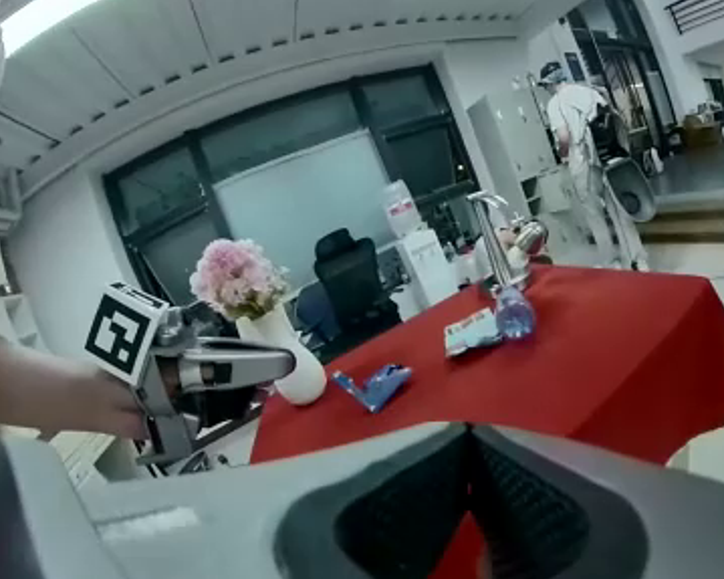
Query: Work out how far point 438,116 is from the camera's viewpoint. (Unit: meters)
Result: 3.04 meters
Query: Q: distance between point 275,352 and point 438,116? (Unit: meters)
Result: 3.49 meters
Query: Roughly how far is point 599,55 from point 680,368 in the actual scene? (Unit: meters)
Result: 6.02 meters
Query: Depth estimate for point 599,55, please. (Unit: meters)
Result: 3.23 meters
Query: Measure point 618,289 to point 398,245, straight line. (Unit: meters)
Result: 2.29 meters
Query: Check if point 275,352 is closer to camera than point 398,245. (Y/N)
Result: Y
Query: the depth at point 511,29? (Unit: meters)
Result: 2.67 meters
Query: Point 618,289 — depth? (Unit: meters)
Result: 0.42 meters
